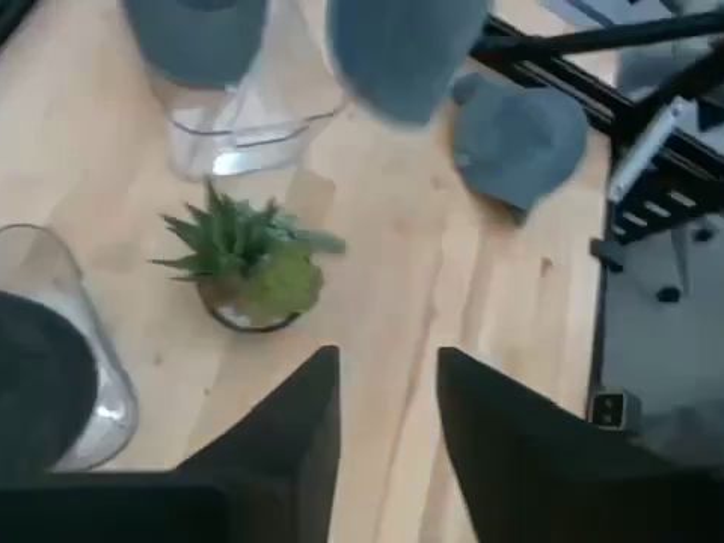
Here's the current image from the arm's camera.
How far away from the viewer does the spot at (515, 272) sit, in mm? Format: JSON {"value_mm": 608}
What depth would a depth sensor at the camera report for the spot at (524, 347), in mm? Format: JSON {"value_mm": 579}
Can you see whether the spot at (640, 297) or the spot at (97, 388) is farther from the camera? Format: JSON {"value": "spot at (640, 297)"}
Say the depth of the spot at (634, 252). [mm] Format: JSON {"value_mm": 2017}
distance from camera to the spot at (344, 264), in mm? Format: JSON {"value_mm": 519}
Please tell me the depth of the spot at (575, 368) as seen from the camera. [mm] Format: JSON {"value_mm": 601}
